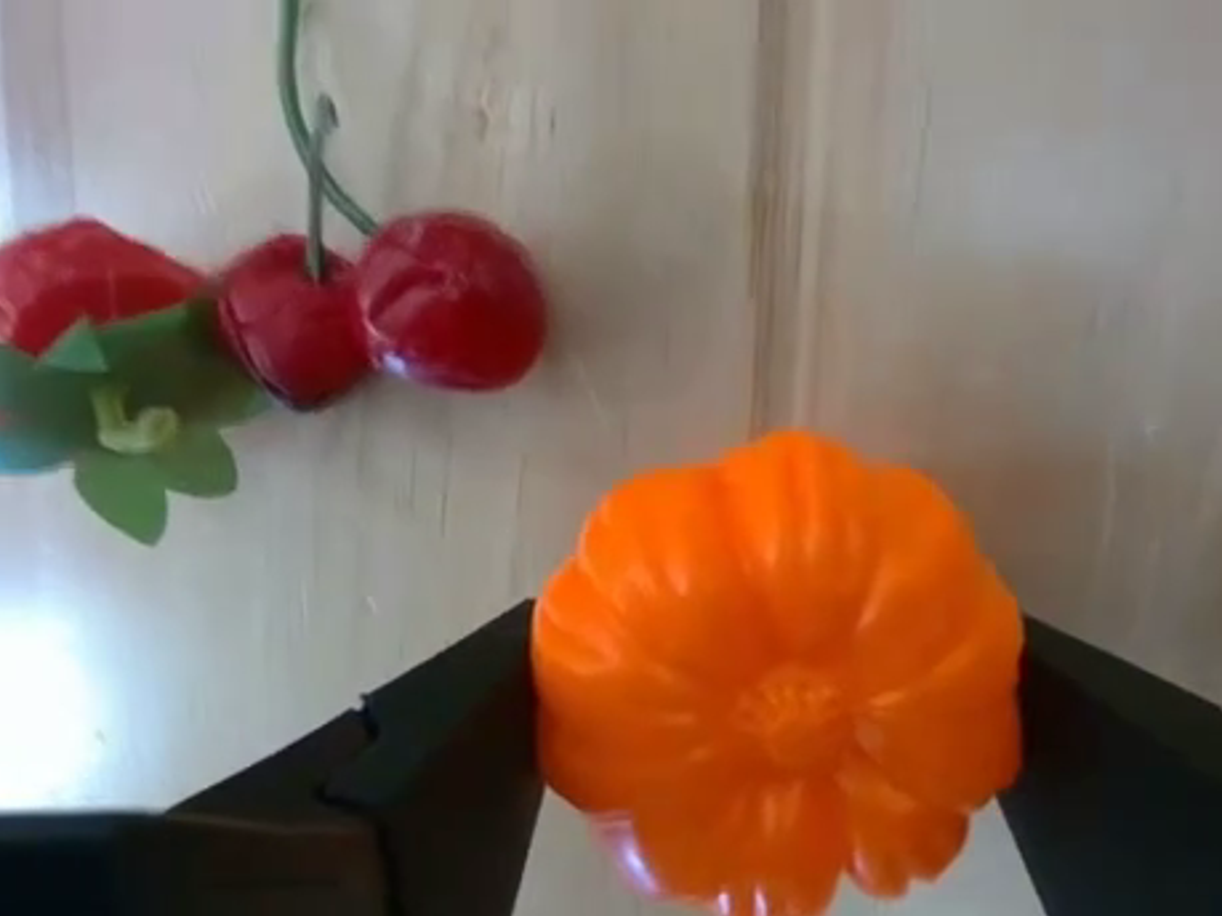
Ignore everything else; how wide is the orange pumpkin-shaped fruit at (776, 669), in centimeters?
5.2 centimeters or so.
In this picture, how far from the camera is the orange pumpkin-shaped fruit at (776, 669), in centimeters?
It's about 8.6 centimeters away.
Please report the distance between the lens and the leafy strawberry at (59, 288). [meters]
Roughly 0.103 meters from the viewpoint.
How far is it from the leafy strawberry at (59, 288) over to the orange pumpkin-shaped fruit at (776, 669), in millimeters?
Straight line: 96 millimeters.
